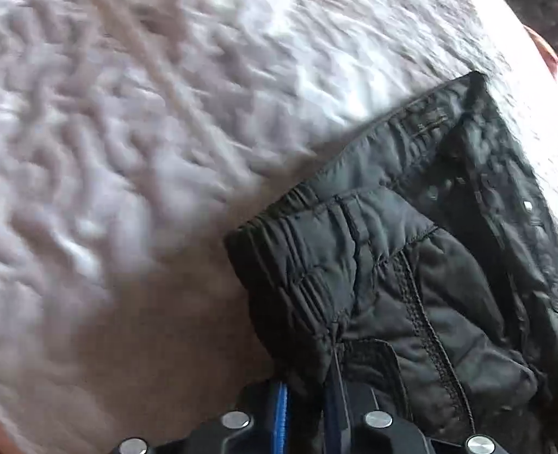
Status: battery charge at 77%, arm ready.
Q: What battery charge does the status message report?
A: The status message reports a battery charge of 77%.
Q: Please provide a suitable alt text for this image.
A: A robotic gripper is positioned at a dark, stitched garment lying on a pale, textured fabric surface.
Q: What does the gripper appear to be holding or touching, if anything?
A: Dark stitched fabric
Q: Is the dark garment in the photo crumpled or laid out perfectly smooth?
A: The dark garment is crumpled, with visible creases and folds.
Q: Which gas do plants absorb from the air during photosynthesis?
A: Plants absorb carbon dioxide from the air during photosynthesis.
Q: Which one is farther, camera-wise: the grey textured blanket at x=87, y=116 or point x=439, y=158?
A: Point x=439, y=158.
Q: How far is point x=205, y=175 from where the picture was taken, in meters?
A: About 0.151 m.
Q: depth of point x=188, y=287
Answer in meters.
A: About 0.138 m.
